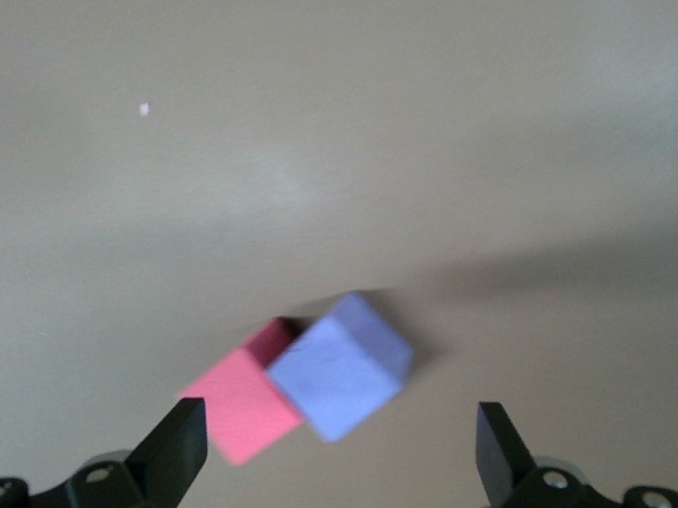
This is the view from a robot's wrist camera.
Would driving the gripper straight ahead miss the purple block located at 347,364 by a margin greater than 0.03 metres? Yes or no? no
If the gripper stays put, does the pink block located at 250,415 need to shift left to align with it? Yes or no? no
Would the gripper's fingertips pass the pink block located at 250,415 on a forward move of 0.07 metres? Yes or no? no
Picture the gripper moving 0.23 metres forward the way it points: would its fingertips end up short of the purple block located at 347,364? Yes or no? no
